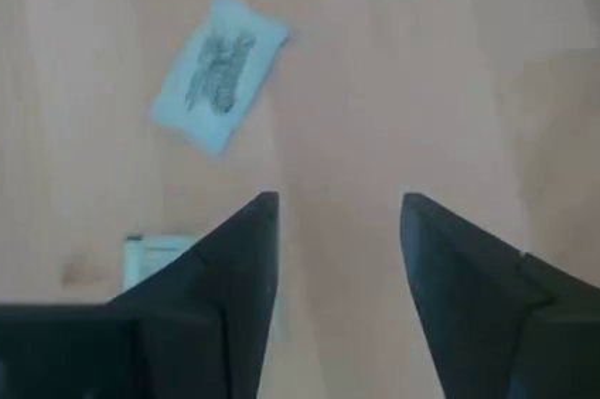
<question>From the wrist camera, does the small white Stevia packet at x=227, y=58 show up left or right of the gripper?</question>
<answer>left</answer>
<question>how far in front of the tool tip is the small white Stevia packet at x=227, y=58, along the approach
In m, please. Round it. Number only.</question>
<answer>0.09</answer>
